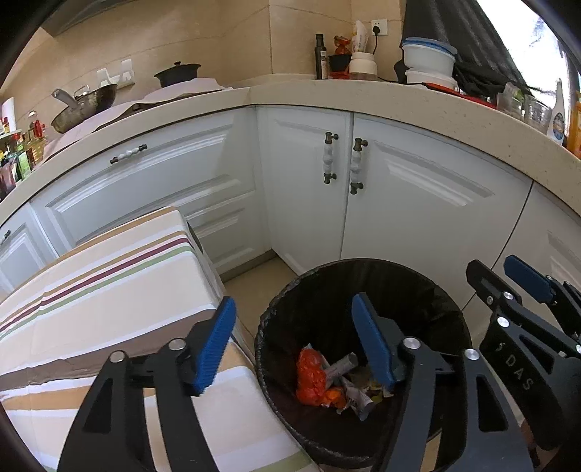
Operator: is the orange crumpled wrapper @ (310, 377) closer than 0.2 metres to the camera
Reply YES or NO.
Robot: NO
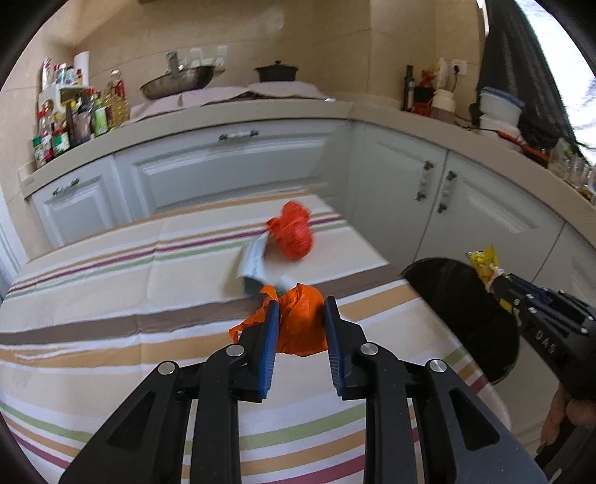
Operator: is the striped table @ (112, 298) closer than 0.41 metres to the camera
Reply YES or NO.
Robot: YES
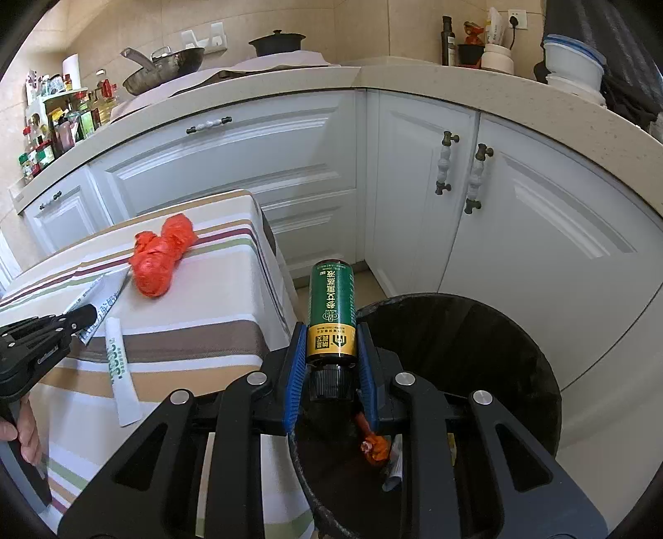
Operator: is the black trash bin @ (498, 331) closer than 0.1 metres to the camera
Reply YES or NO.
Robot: NO
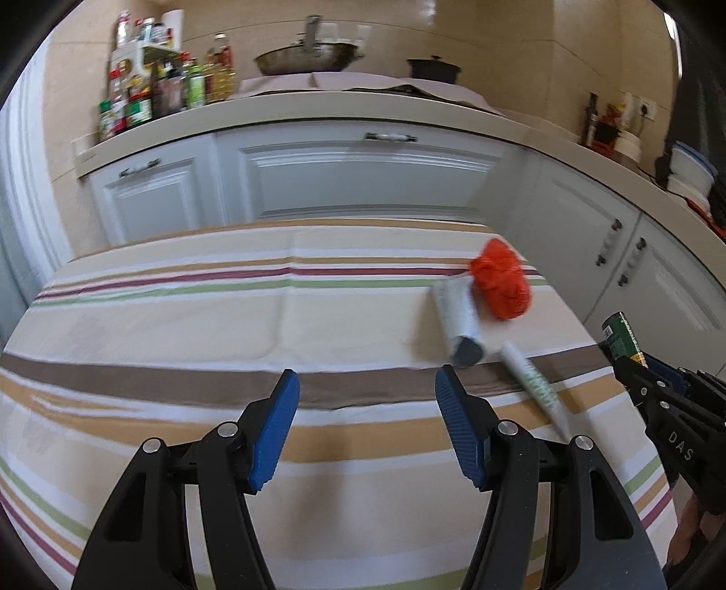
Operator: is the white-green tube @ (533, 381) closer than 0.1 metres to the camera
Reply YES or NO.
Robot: NO
